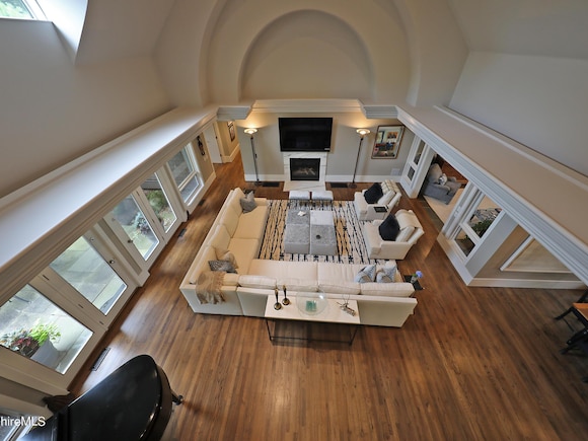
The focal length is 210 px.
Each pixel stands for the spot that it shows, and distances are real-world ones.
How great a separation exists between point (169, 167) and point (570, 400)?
7688 millimetres

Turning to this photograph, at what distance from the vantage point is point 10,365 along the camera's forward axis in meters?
2.22

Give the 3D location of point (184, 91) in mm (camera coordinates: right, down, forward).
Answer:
(-2602, -3047, 4985)

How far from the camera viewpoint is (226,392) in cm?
284

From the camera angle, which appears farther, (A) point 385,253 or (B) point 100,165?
(A) point 385,253

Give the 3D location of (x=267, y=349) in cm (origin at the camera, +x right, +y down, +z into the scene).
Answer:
(-41, 196, 324)

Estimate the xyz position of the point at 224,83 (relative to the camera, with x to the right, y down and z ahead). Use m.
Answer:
(-1.73, -3.42, 5.27)

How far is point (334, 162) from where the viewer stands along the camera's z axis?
6.65 metres

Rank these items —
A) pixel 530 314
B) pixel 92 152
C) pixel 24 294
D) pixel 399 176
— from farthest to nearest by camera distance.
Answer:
pixel 399 176 → pixel 530 314 → pixel 92 152 → pixel 24 294

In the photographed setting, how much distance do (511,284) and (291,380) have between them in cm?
430

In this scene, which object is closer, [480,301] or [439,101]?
[480,301]

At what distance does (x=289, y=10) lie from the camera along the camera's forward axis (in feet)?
14.5

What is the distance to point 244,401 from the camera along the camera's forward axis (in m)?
2.76

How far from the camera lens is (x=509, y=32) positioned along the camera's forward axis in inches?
124

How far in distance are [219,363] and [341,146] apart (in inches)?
233

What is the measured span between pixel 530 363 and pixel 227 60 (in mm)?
7893

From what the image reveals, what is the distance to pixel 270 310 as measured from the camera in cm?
298

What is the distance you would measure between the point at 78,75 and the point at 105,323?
3727 mm

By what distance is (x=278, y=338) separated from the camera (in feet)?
11.1

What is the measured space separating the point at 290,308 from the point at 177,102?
5.40 metres

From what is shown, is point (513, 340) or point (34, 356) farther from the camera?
point (513, 340)

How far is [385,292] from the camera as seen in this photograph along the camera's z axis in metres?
3.15

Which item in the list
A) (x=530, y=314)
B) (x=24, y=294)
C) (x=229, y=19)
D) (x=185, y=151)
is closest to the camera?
(x=24, y=294)
